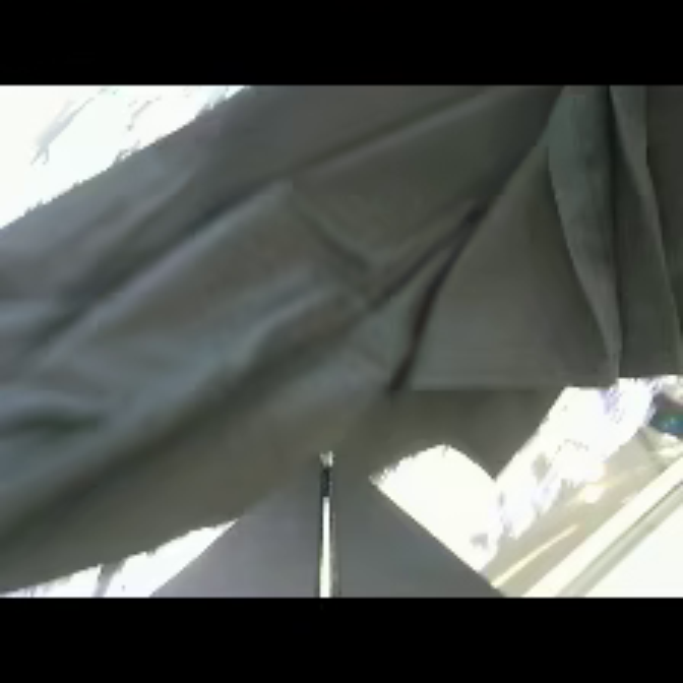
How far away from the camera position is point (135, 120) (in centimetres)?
40.2

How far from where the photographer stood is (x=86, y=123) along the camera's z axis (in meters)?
0.397

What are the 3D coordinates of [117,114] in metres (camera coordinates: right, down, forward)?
(-0.110, -0.132, 0.401)

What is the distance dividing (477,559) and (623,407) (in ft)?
0.476

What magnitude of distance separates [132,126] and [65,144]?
0.122 ft

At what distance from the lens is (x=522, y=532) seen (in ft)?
1.548

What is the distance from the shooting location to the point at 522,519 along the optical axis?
1.552 feet

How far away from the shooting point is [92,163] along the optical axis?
39.6 centimetres

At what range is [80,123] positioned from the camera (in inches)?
15.62

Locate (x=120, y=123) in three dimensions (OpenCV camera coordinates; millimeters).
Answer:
(-108, -127, 401)

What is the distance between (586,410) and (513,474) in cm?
6.8

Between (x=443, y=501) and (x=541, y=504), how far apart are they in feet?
0.232

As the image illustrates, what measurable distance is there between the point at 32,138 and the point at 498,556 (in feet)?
1.213

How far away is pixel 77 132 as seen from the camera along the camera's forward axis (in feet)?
1.299

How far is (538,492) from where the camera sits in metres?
0.477

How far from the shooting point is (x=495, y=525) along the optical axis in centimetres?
46.7

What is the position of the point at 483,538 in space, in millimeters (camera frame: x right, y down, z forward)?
(104, 117, 464)
